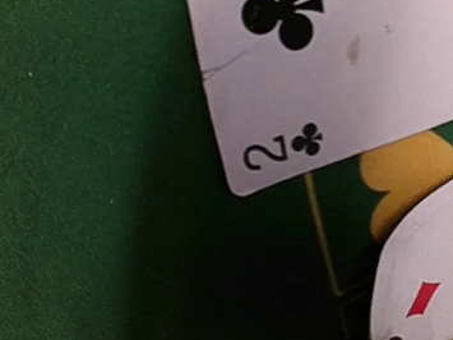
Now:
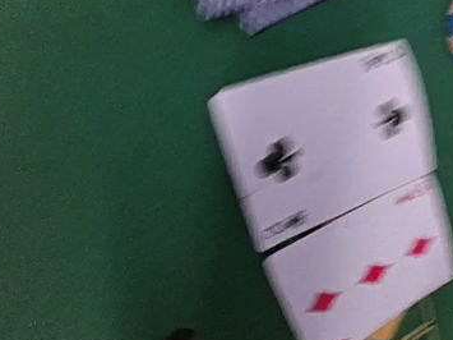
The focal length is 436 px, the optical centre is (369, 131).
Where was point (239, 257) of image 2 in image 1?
[194, 201]
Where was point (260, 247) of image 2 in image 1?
[240, 185]
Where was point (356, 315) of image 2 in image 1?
[396, 308]
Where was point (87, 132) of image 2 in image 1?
out of view
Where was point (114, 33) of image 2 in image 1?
out of view
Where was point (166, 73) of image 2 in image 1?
out of view
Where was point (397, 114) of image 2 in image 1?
out of view
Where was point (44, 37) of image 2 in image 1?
out of view
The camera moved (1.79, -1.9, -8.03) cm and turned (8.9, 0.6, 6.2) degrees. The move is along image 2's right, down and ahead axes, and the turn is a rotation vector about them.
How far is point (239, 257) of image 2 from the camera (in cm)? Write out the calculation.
Match in image 1: (194, 201)
Lens distortion: too large to triangulate
Depth by eye ≈ 15.0 cm
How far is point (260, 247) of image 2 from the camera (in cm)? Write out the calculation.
Match in image 1: (240, 185)
Lens distortion: too large to triangulate
Depth by eye ≈ 15.5 cm
